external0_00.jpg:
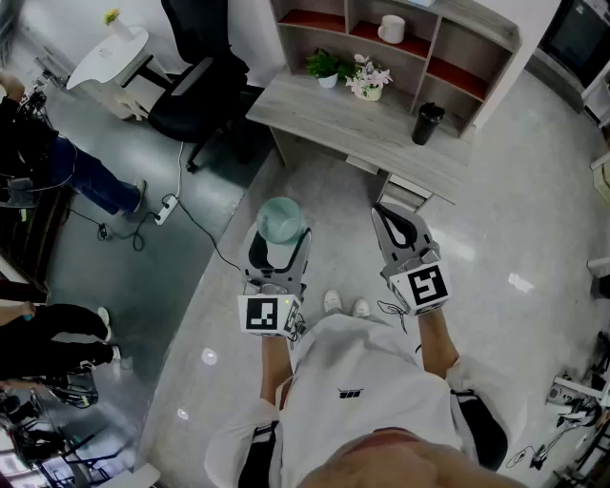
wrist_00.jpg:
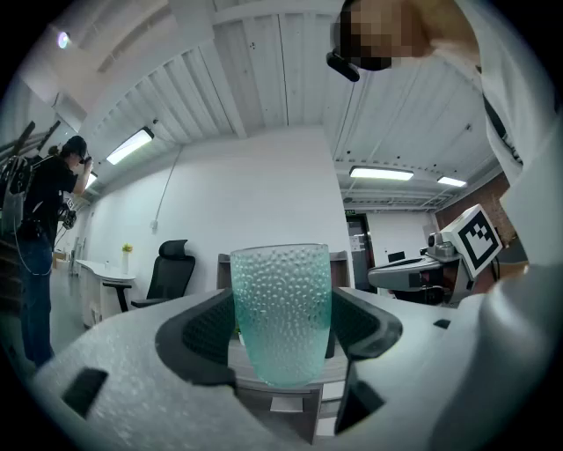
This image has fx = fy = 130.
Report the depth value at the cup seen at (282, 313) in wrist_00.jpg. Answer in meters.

0.068

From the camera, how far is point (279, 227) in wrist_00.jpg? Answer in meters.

1.044

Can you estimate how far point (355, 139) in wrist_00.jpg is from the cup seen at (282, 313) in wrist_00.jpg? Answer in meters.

2.267

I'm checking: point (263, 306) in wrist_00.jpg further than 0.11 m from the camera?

No.

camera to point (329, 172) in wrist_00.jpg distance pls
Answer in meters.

1.179

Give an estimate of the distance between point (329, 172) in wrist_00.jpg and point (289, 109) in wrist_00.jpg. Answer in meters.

0.910

